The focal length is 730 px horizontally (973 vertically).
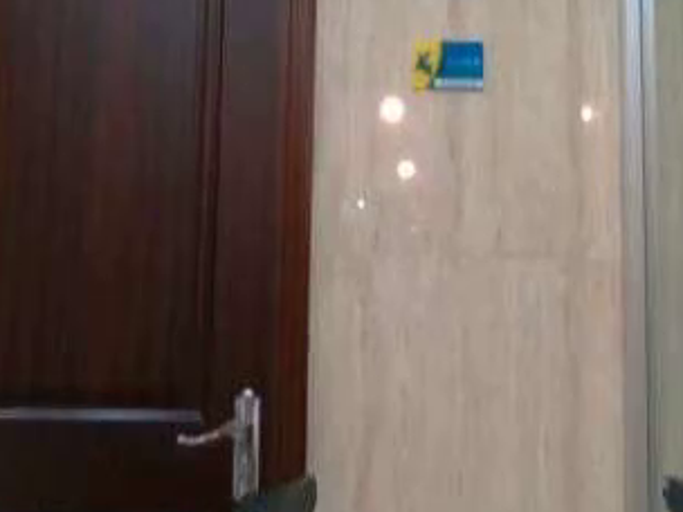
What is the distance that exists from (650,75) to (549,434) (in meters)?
0.46

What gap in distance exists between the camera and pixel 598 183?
1127mm

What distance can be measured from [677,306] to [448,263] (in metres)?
0.35

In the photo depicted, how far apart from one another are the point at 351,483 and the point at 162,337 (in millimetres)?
383

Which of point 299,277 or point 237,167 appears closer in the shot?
point 299,277

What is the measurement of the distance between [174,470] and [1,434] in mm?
287

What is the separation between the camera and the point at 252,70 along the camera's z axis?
1.31 metres

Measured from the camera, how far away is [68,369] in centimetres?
129.6

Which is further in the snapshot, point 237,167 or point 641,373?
point 237,167

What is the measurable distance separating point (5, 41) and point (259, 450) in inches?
27.17

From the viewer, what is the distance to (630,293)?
1.10m

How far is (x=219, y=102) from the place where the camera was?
1.31m

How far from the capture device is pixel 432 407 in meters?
1.12

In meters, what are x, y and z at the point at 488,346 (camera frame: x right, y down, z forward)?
(0.232, 0.105, 1.122)

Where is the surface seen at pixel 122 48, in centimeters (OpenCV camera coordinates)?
(-37.2, -27.2, 133.8)

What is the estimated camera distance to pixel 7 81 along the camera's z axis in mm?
1351

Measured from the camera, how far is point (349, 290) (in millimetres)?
1155

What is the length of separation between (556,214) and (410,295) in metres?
0.25

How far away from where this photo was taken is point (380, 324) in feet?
3.75

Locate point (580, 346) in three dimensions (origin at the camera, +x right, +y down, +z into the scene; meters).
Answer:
(0.377, 0.106, 1.107)
